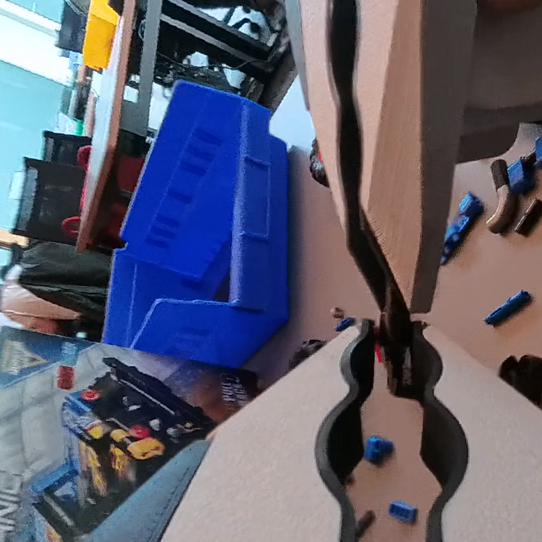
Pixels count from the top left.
> What's the distance from my viewpoint to the spot at x=250, y=46? No need to be exact.
Approx. 132in.
> What's the range from the camera to the spot at x=146, y=434? No need to be exact.
Approx. 16in.
> What is the depth value of the spot at x=335, y=2? No need to be exact.
Approx. 6in.
> Determine whether the spot at x=127, y=154 is located at a distance greater than 50in from the camera. True or false?
True.
> Camera-to-spot at x=47, y=360 range? No need to be exact.
Approx. 17in.
